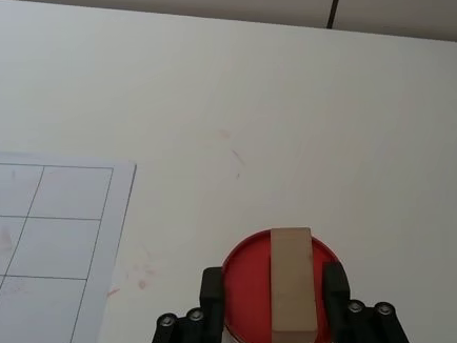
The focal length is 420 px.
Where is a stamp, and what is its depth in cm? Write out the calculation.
Pixel: (292, 289)
Edges: (271, 289), (314, 287)
Span in the image = √((314 - 271)² + (289 - 287)²) = 43 px
True span ≈ 1.8 cm
Depth = focal length · true span / span in the image = 420 · 1.8 / 43 = 17.6 cm
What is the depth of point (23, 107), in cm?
27.9
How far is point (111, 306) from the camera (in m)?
0.205
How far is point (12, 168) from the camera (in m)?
0.251
